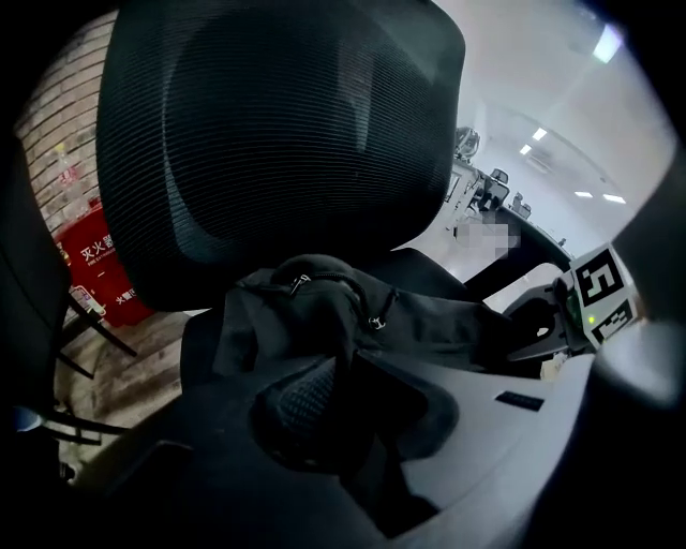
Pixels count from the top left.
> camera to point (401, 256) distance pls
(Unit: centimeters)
Somewhere near 33.1 centimeters.
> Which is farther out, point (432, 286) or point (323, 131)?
Point (432, 286) is the more distant one.
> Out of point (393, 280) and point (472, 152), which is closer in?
point (393, 280)
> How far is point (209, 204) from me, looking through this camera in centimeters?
I'd estimate 11.0 centimeters.
